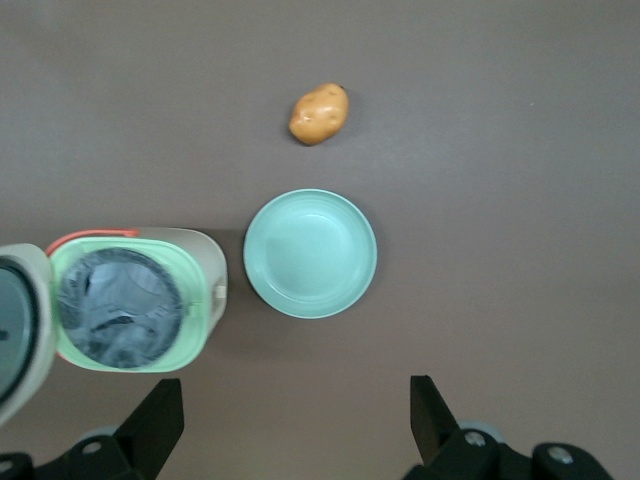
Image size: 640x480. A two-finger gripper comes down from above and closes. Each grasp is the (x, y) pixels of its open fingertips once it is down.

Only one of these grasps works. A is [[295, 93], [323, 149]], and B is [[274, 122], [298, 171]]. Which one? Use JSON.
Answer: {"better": "A", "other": "misses"}

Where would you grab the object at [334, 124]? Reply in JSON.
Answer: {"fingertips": [[302, 90], [336, 142]]}

